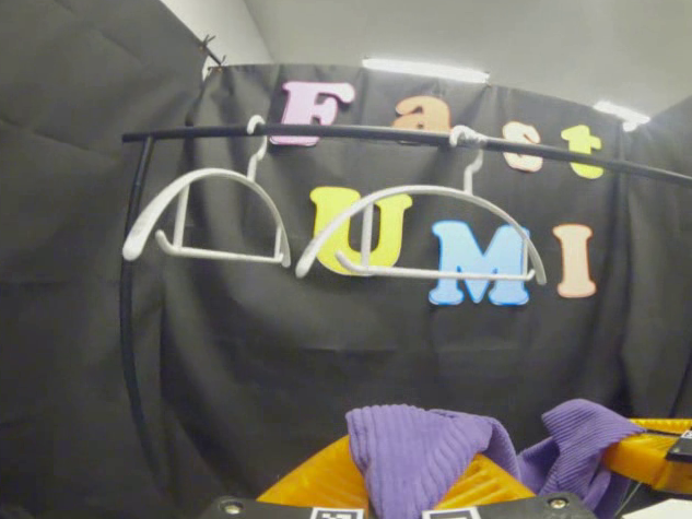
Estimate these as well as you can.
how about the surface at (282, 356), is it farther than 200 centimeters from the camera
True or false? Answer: False.
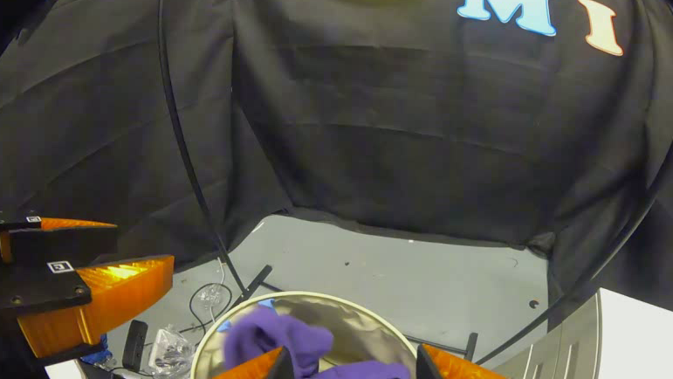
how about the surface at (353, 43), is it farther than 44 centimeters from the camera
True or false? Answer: True.
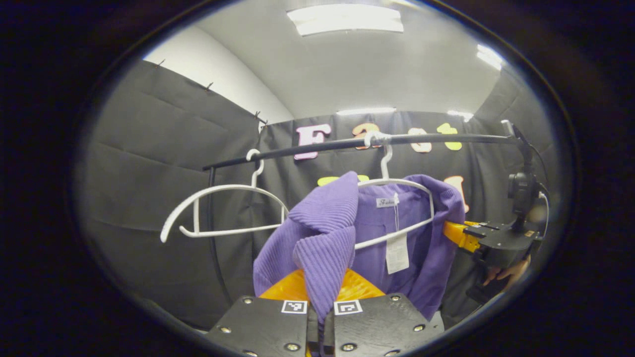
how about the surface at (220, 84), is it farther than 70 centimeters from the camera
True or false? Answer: True.
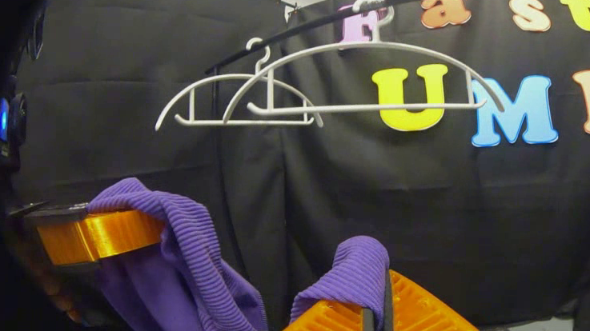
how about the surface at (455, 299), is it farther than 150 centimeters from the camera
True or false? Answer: False.
